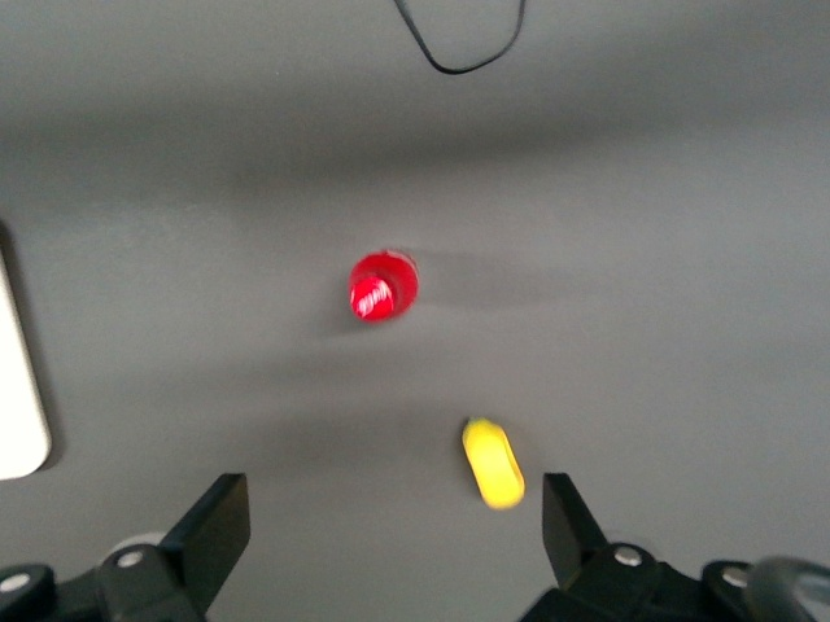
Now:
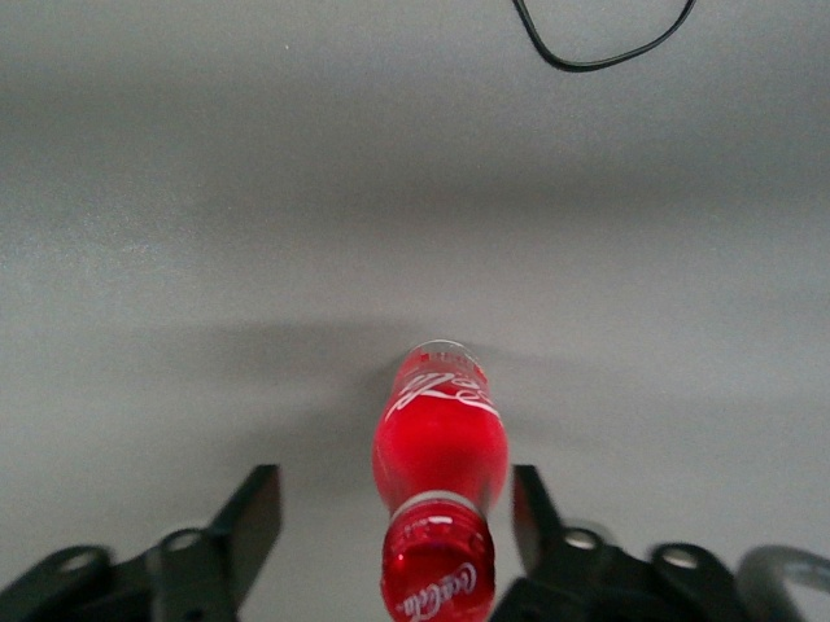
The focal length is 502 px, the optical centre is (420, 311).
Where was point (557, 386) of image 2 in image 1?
[463, 270]
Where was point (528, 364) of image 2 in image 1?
[444, 258]
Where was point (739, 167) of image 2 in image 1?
[561, 125]
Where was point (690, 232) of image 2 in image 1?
[535, 167]
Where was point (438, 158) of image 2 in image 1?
[377, 135]
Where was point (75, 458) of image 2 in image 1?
[168, 344]
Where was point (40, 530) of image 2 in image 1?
[151, 392]
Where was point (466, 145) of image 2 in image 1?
[393, 125]
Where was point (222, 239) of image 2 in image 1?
[248, 196]
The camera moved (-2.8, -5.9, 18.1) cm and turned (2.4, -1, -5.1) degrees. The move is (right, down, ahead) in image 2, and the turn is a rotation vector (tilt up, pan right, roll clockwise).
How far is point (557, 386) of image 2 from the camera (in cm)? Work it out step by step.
Same point in image 1: (463, 270)
Lens distortion: small
With the camera's turn undone = (463, 270) rotated by (-2.4, 1, 5.1) degrees = (474, 295)
Shift in y = 295 − 386 = -91 px
Pixels from centre = 295 − 311 = -16 px
Depth = (focal length × move down − pixels from centre × move ahead) ÷ shift = (502 × (-5.9) − (-16) × 18.1) ÷ (-91) = (-2961.8 − (-289.6)) ÷ (-91) = -2672.2 ÷ (-91) = 29.4 cm
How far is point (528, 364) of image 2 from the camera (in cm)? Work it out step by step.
Same point in image 1: (444, 258)
Lens distortion: small
With the camera's turn undone = (444, 258) rotated by (-2.4, 1, 5.1) degrees = (456, 282)
Shift in y = 282 − 364 = -82 px
Pixels from centre = 282 − 311 = -29 px
Depth = (focal length × move down − pixels from centre × move ahead) ÷ shift = (502 × (-5.9) − (-29) × 18.1) ÷ (-82) = (-2961.8 − (-524.9)) ÷ (-82) = -2436.9 ÷ (-82) = 29.7 cm
